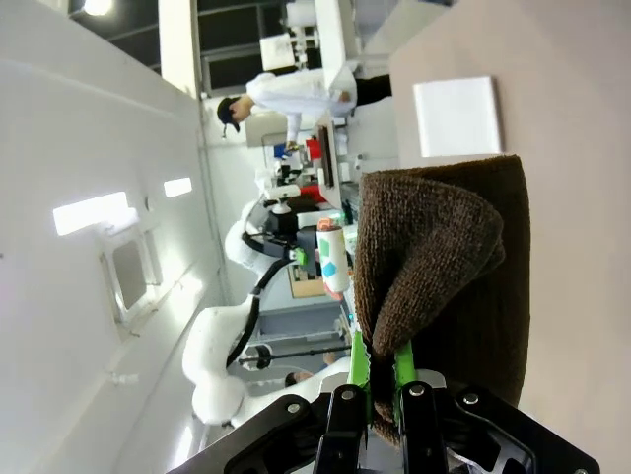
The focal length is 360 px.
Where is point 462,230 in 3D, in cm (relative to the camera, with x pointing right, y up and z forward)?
(5.2, 0.6, 11.6)

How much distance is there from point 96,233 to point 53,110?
0.91 meters

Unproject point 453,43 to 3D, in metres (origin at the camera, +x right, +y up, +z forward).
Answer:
(0.231, 0.329, 0.486)

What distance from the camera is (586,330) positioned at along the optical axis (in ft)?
0.97

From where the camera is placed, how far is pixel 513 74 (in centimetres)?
36.2

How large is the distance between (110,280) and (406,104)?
7.679 feet

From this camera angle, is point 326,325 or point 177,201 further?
point 326,325

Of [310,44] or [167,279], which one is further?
[310,44]

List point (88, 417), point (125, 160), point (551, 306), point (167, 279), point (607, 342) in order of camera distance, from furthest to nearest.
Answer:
point (167, 279)
point (125, 160)
point (88, 417)
point (551, 306)
point (607, 342)

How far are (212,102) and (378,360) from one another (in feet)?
19.20

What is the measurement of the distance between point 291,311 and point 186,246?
2178 mm

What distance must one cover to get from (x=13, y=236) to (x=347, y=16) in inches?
75.58

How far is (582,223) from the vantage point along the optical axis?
0.968 ft

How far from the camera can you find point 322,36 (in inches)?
65.72

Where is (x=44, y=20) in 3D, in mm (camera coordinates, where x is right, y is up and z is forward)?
(-1667, 1428, 1460)

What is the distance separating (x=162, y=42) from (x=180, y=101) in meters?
1.13

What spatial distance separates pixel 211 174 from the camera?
5.50 metres

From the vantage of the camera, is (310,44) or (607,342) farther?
(310,44)

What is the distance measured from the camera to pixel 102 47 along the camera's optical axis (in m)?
2.30

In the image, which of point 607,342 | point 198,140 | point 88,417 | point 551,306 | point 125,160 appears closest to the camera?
point 607,342

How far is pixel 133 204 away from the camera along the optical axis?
9.334 ft

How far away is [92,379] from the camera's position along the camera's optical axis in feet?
6.09

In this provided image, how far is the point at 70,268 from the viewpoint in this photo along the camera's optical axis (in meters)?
1.85
